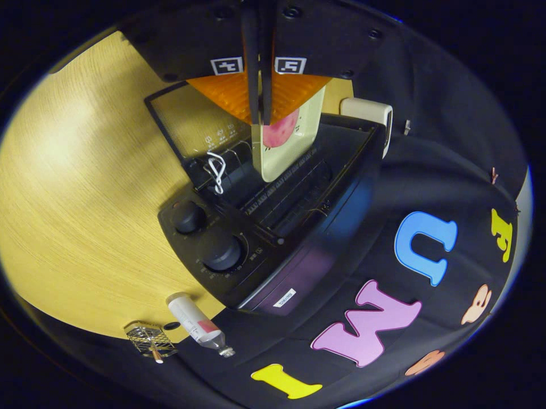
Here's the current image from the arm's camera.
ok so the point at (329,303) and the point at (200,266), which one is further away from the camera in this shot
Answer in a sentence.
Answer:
In terms of distance to the camera, between the point at (329,303) and the point at (200,266) the larger belongs to the point at (329,303).
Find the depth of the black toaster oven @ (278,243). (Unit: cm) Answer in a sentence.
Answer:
By my estimate, the black toaster oven @ (278,243) is 14.0 centimetres from the camera.
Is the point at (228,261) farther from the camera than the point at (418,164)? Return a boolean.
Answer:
false
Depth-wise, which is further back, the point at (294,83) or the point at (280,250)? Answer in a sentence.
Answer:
In terms of distance to the camera, between the point at (294,83) and the point at (280,250) the larger belongs to the point at (280,250).
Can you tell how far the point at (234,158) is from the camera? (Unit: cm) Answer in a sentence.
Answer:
The image puts the point at (234,158) at a depth of 23.0 centimetres.
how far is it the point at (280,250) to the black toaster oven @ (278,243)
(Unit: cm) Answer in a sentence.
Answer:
The direct distance between the point at (280,250) and the black toaster oven @ (278,243) works out to 0.7 centimetres.
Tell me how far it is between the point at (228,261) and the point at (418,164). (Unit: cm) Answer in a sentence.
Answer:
From the point at (228,261) to the point at (418,164) it is 98.6 centimetres.
